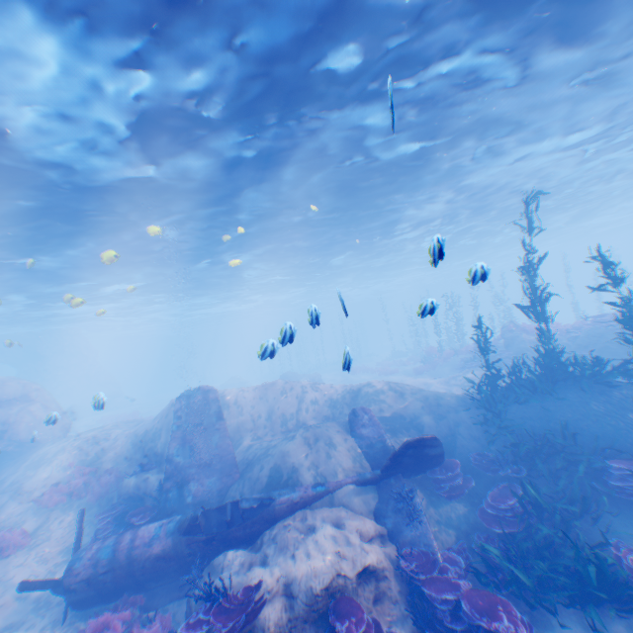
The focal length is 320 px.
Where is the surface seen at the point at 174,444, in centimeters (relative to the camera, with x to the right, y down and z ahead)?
(-543, 490, 1211)

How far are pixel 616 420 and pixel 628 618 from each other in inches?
201

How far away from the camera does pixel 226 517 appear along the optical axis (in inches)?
359

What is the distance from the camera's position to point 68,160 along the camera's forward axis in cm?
1089

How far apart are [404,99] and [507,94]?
165 inches

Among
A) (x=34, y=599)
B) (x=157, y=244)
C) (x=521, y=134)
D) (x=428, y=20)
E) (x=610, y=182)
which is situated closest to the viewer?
(x=428, y=20)

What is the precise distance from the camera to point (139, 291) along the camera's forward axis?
104 ft

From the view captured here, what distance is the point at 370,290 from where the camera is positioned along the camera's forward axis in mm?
72062

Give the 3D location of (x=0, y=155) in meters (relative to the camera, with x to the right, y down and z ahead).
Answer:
(-10.06, -5.12, 10.08)

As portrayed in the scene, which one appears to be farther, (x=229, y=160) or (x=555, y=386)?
(x=229, y=160)

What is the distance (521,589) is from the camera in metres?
6.87

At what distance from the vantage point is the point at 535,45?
967 centimetres

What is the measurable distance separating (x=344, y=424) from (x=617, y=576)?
285 inches

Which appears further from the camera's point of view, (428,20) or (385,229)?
(385,229)

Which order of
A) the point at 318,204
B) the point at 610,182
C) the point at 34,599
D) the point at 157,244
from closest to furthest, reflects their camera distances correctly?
1. the point at 34,599
2. the point at 318,204
3. the point at 157,244
4. the point at 610,182

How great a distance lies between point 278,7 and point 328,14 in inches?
48.4

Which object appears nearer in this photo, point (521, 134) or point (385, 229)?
point (521, 134)

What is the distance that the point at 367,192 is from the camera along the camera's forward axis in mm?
18125

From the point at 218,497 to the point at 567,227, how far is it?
49.7 meters

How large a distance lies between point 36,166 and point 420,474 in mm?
16420

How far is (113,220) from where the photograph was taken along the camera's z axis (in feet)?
51.7

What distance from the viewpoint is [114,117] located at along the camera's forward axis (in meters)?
9.39

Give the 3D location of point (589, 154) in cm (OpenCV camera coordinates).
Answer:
(1615, -955, 1869)
